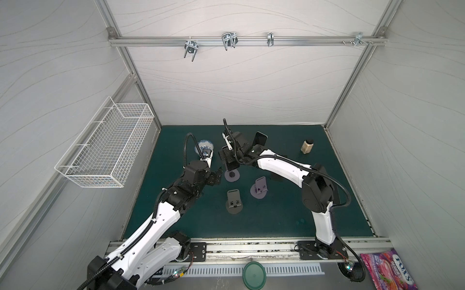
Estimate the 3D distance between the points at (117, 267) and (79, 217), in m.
0.381
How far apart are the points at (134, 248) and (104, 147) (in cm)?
46.8
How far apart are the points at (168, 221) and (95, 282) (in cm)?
18.0
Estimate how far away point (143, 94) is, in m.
1.038
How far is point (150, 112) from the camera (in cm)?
80.0
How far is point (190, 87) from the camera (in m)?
1.047
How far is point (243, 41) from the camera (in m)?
0.805
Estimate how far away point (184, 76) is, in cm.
98.0
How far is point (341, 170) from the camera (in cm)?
102.3
